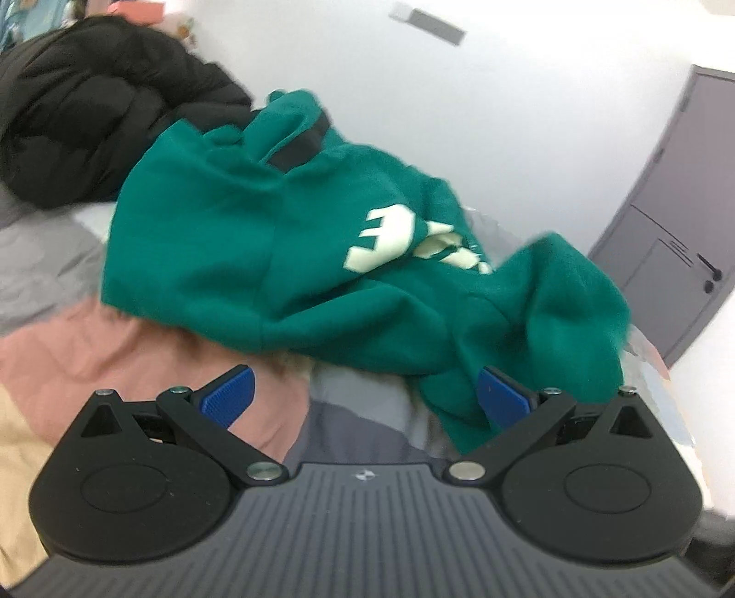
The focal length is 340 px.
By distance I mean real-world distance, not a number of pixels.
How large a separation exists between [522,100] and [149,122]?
1708 millimetres

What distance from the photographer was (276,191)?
1.171ft

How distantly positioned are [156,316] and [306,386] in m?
0.14

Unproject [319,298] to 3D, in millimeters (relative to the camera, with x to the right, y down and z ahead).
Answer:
(-47, 5, 321)

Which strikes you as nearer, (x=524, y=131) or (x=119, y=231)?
(x=119, y=231)

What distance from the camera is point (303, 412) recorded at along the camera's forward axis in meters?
0.27

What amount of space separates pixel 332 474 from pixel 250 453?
0.065 feet

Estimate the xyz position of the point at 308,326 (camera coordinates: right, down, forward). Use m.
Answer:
(-0.050, 0.027, 0.277)

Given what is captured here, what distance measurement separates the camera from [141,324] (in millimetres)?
247

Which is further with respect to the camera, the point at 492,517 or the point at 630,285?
the point at 630,285

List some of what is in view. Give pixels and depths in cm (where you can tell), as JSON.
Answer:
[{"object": "grey-purple door", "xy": [666, 230], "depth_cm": 125.3}, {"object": "plain white wall", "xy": [528, 115], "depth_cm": 149.1}, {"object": "black puffer jacket", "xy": [92, 124]}, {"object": "green sweatshirt", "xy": [285, 258], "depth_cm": 32.5}]

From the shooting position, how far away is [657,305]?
121.0 centimetres

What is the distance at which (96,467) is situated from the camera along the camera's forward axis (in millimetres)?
49

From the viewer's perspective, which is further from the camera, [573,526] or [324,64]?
[324,64]

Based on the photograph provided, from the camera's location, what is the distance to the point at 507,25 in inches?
49.51

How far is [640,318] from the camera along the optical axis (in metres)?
1.29

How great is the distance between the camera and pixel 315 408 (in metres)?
0.28

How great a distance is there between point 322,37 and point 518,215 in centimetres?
142.5
